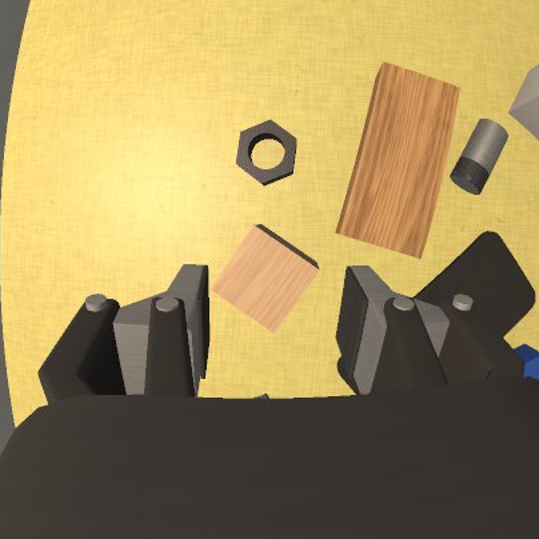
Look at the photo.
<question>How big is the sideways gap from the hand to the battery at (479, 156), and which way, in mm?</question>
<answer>right: 153 millimeters</answer>
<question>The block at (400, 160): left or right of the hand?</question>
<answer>right</answer>
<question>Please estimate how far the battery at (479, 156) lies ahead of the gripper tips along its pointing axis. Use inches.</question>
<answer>5.6 inches</answer>
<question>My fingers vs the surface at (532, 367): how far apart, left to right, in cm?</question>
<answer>right: 20.5 centimeters</answer>
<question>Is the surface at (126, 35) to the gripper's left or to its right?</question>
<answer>left</answer>
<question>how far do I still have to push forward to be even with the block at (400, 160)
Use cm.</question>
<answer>14.6 centimeters</answer>
